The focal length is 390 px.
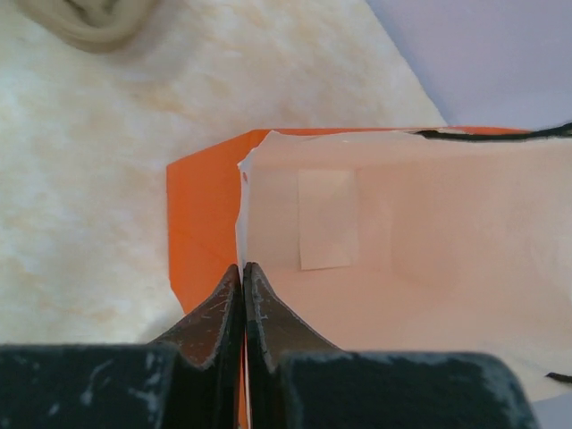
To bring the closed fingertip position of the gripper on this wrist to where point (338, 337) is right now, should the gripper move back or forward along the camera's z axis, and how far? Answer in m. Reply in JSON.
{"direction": "forward", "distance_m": 0.116}

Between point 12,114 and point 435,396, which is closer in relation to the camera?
point 435,396

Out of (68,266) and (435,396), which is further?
(68,266)

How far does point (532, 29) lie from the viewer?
1.152ft

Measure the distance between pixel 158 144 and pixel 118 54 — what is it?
3.43 inches

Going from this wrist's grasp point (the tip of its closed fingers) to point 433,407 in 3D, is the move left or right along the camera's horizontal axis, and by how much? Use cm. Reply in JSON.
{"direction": "right", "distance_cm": 2.8}

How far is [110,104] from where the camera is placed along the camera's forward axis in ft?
1.11

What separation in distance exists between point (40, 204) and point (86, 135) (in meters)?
0.07

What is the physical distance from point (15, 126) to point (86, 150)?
59mm

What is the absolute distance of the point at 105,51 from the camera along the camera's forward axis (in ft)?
0.98

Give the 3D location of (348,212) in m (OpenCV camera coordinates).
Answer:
(0.066, -0.002, 0.428)

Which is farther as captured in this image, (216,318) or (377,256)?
(377,256)

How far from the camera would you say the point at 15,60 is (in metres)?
0.31

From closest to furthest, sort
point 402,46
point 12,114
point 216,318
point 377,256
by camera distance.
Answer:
point 216,318, point 12,114, point 377,256, point 402,46

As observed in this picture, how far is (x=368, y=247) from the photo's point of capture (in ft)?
1.37

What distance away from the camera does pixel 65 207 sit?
32.8 cm

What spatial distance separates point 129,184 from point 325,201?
201mm

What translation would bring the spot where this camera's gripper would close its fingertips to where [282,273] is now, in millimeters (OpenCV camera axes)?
(12, 40, 255)

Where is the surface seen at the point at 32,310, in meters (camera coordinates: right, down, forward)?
(-0.225, 0.085, 0.322)

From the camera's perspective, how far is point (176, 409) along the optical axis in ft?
0.11

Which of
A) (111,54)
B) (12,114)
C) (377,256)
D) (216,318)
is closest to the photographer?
(216,318)

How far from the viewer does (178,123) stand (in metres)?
0.36

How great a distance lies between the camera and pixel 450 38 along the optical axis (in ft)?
1.35

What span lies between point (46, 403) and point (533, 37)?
0.44 m

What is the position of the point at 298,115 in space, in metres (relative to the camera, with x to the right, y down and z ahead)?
(0.013, -0.105, 0.412)

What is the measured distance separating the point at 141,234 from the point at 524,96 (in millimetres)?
403

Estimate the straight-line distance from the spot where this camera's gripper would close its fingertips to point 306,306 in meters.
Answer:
0.19
